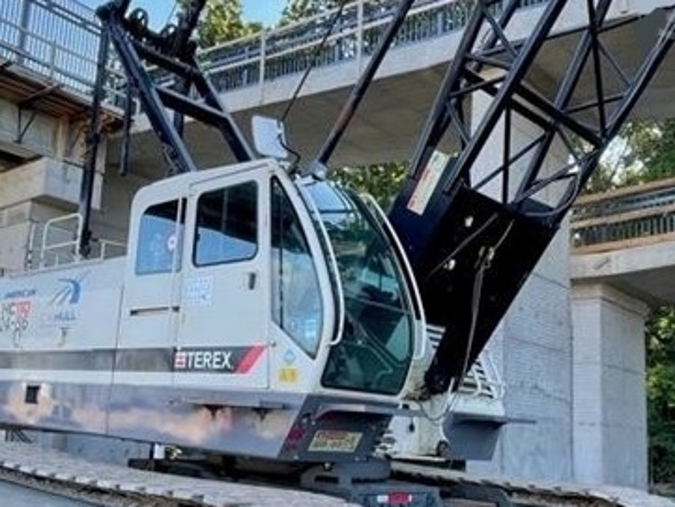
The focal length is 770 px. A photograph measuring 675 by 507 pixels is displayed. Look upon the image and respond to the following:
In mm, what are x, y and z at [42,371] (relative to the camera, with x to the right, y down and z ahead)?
(-2220, 882, 5588)

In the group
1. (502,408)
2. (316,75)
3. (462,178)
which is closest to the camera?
(462,178)

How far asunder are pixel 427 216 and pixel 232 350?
173 centimetres

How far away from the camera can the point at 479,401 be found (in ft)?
19.8

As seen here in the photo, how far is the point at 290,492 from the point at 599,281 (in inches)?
384

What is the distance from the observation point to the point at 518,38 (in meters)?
10.4

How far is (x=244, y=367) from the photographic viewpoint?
4258 mm

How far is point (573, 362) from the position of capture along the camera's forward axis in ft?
40.7

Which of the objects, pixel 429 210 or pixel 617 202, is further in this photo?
pixel 617 202

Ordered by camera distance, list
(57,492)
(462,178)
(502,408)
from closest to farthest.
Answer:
(57,492), (462,178), (502,408)

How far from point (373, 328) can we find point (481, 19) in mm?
2639

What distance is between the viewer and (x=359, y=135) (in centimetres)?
1350

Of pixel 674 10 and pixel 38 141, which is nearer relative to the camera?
pixel 674 10

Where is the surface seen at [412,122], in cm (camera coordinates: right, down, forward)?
(121, -213, 1304)

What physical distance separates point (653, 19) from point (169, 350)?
14.5 ft

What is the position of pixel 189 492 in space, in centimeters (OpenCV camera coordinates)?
(-71, 115, 358)

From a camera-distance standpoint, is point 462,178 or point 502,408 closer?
point 462,178

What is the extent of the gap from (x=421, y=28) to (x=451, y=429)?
26.9 ft

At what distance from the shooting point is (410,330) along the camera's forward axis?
4665 mm

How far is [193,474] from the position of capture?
4.96 m

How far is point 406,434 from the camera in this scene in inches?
221

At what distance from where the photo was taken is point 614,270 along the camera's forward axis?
1240 centimetres

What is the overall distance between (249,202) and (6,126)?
10.6 meters
